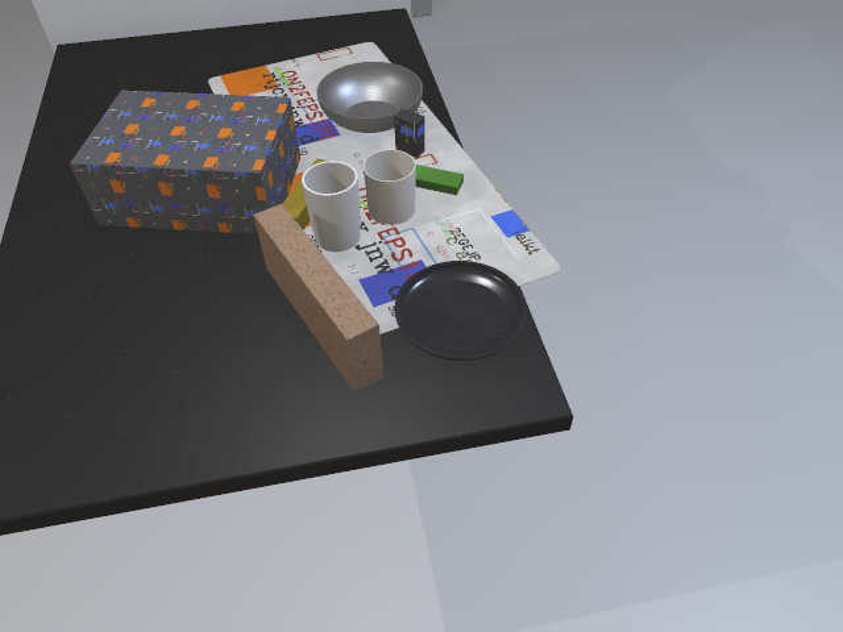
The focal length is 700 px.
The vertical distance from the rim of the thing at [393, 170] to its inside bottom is 68 millimetres.
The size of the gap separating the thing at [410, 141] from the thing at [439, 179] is 31 millimetres.
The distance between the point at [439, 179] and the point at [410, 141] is 85 millimetres.
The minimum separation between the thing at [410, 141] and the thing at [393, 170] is 84 millimetres.
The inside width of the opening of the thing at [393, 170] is 65 millimetres.
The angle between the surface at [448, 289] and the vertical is 90 deg.
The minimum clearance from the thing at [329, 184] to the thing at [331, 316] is 33 millimetres.
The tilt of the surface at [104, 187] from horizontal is 90 deg.
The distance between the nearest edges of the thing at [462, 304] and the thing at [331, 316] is 44 millimetres.
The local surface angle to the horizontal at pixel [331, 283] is 0 deg.
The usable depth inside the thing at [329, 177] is 90 millimetres.
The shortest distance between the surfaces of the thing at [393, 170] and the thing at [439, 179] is 23 millimetres.
